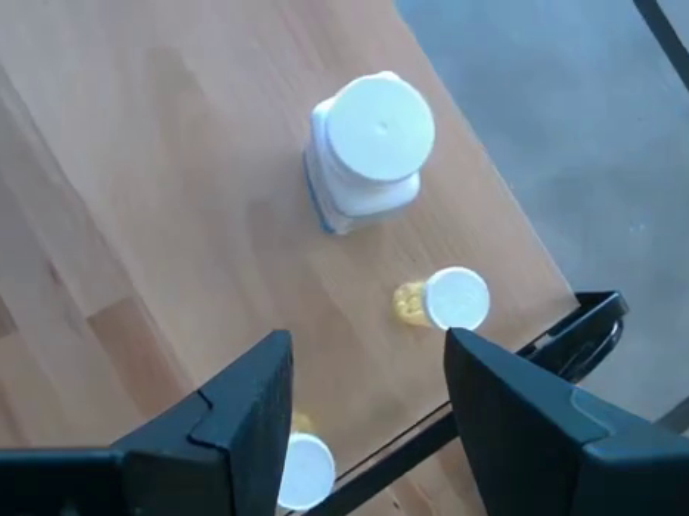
forward fingertip travel left to the upright white bottle at <369, 148>:
0.076 m
